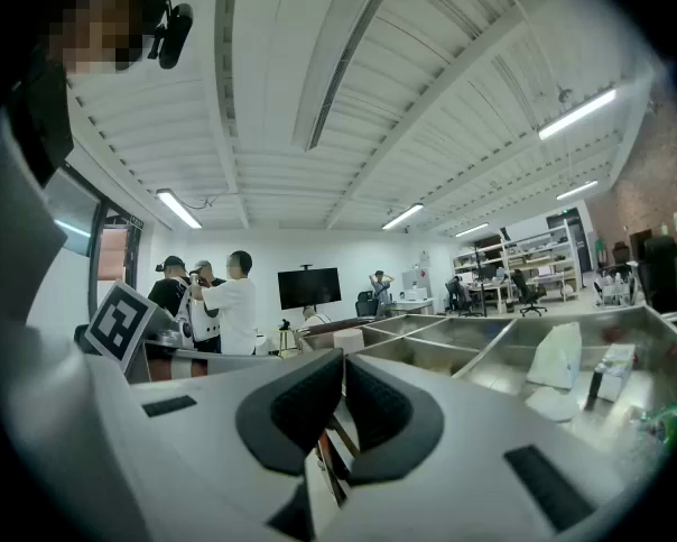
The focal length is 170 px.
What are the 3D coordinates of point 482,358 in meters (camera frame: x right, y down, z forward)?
(0.217, 0.135, 0.191)

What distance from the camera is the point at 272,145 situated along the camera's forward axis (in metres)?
1.527

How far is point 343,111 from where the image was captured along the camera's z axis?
1.236 meters

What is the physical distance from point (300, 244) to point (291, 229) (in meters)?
0.385

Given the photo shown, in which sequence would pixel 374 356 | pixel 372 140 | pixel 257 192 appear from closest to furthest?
1. pixel 374 356
2. pixel 372 140
3. pixel 257 192

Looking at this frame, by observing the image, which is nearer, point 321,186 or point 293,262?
point 321,186

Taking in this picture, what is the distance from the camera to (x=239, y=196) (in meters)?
2.152

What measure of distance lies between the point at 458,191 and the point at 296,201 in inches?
123.08

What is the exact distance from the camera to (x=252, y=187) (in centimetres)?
227.6

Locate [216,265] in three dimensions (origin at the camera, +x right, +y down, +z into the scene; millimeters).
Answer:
(-2412, -98, 2943)

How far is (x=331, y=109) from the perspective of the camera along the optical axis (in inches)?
47.42

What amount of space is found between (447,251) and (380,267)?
2488mm

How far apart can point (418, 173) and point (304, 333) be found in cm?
277.0

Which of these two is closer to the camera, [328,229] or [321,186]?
[321,186]

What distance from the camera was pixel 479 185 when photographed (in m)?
2.379

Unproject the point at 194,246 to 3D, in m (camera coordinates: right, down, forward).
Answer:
(-2.959, -0.484, 2.846)

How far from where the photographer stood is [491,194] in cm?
258.5

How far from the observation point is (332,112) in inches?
48.93

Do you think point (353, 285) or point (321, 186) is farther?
point (353, 285)

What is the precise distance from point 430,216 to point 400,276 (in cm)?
176.8

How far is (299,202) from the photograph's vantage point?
290.6 cm

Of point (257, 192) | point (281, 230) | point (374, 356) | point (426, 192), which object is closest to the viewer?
point (374, 356)

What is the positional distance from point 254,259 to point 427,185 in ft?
11.738
